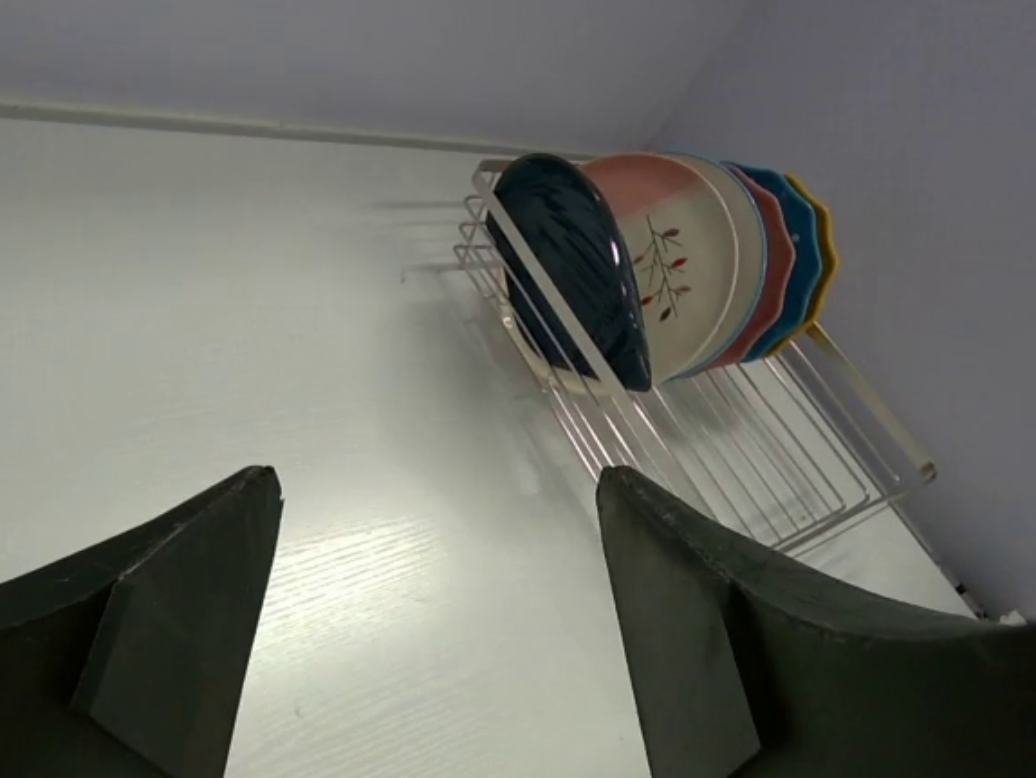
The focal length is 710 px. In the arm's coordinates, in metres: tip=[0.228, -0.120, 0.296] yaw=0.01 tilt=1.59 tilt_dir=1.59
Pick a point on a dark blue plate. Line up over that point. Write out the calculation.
Dark blue plate: pixel (549, 197)
Spot straight below the gripper: (221, 771)
Error right in the image ≈ 0.136 m
Error up in the image ≈ 0.371 m
Image right, in the arm's axes = (cos(yaw), sin(yaw)) = (cos(0.01), sin(0.01)) = (1.000, 0.010)
Image up, in the arm's axes = (-sin(yaw), cos(yaw)) = (-0.010, 1.000)
Move = error right · image right + error up · image up = 0.136 · (1.000, 0.010) + 0.371 · (-0.010, 1.000) = (0.132, 0.372) m
Target = tip + move = (0.228, -0.120) + (0.132, 0.372) = (0.360, 0.252) m
Distance to move = √(0.132² + 0.372²) = 0.395 m
Lined up already (within 0.02 m)? 0.395 ≥ 0.02, so no
